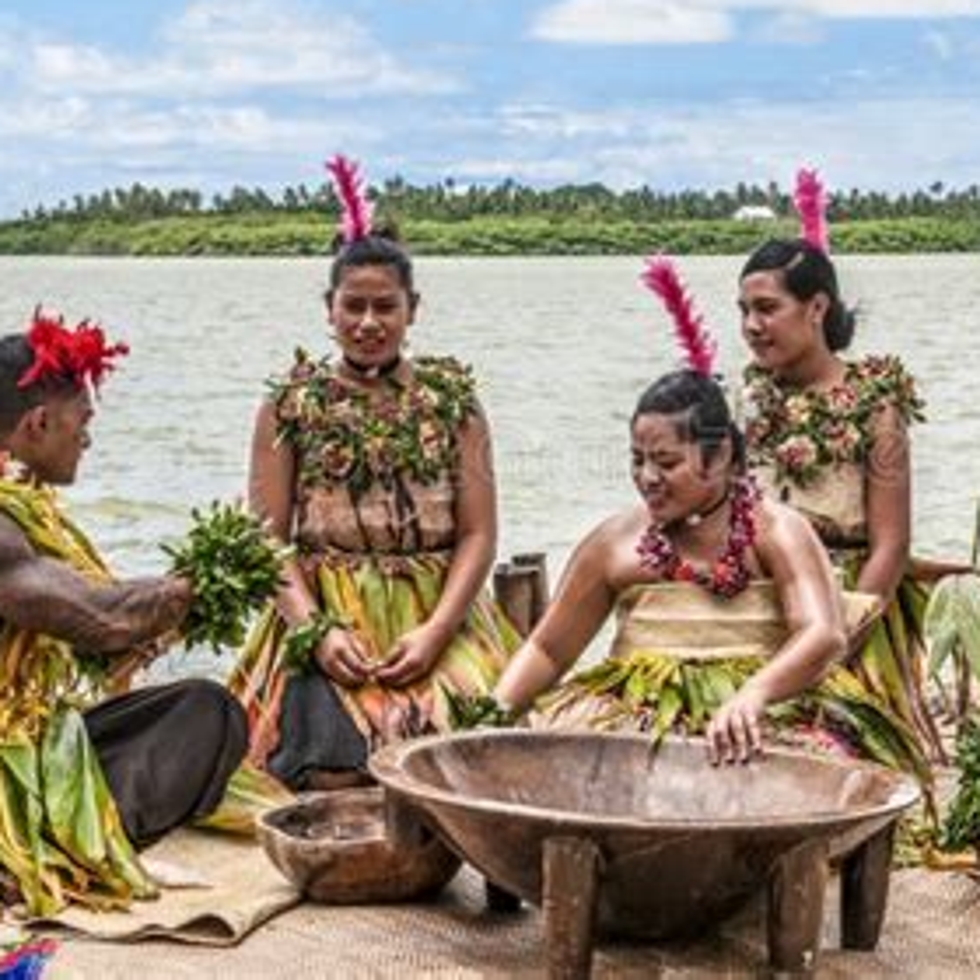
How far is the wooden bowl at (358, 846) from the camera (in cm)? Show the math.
Endpoints: (266, 855), (444, 842)
Physical size ≈ 33.6 cm
Size in the image = √((444 − 266)² + (855 − 842)²) = 178 px
Focal length ≈ 2740 px
Depth = focal length × physical size ÷ size in the image = 2740 × 33.6 ÷ 178 = 517.2 cm
